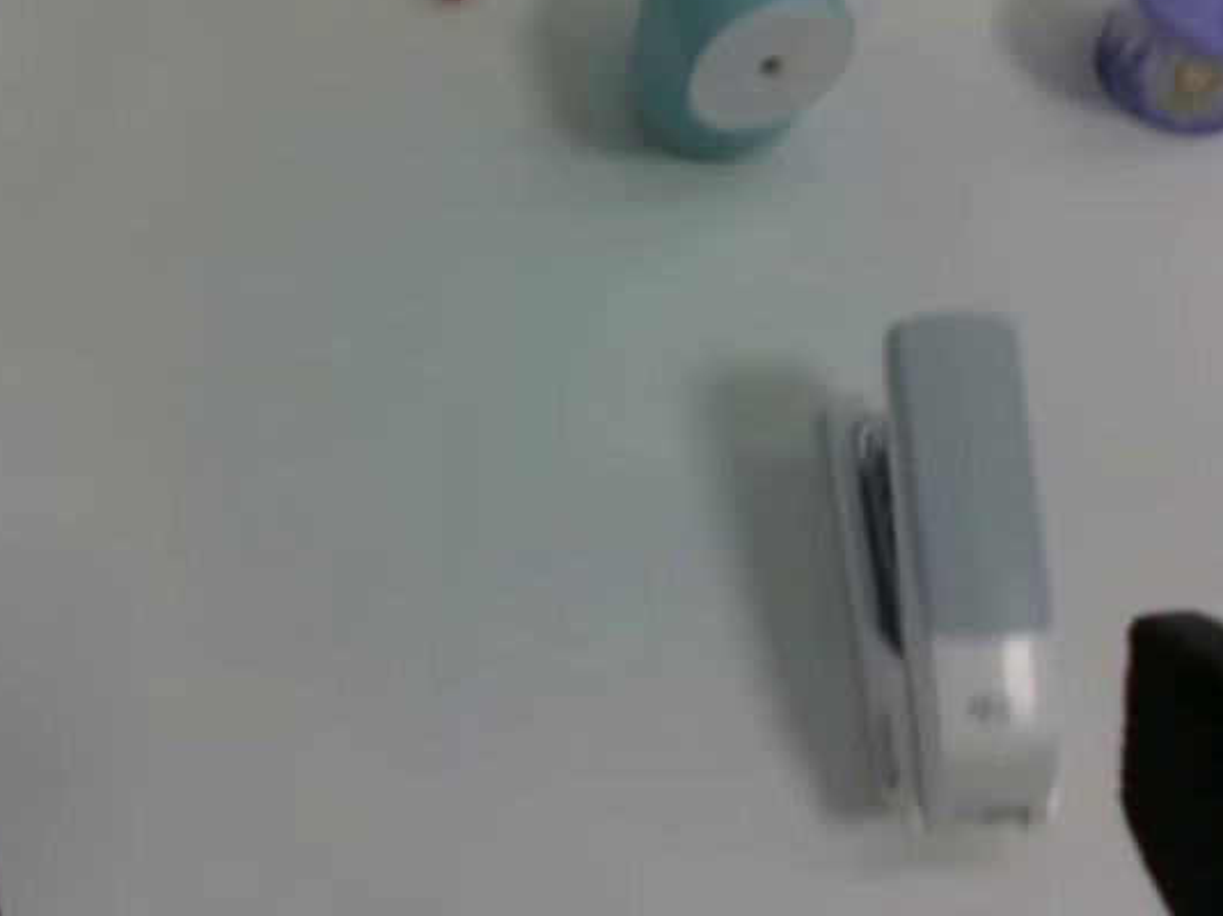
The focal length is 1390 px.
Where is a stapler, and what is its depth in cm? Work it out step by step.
Pixel: (933, 479)
Opposite edges: (912, 321), (976, 823)
Apparent size = sqrt((976 - 912)^2 + (823 - 321)^2) = 506 px
Actual size: about 13.5 cm
Distance from the camera = focal length * actual size / apparent size = 1390 * 13.5 / 506 = 37.1 cm
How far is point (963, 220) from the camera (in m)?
0.502
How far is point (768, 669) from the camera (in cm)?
41.5
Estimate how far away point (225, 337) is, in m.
0.465
